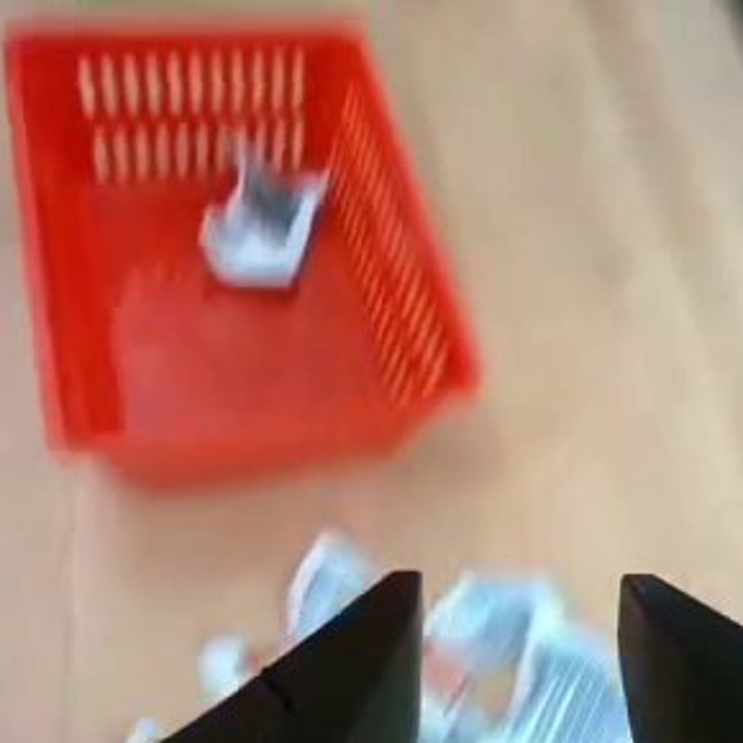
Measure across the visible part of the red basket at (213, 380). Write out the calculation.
Physical size ~ 11.6 cm
Opposite edges: (26, 263), (423, 215)
Apparent size = sqrt((423 - 26)**2 + (263 - 215)**2) = 400 px
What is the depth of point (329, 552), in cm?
25.6
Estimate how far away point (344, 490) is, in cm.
27.0
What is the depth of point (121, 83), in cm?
28.9
